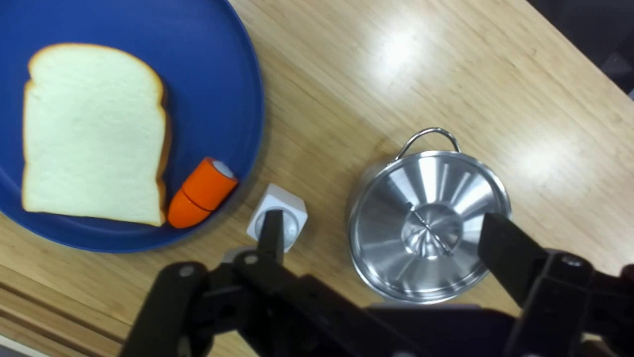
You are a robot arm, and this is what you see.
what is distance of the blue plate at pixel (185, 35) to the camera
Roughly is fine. 11 in
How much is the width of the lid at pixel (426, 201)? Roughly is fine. 5 in
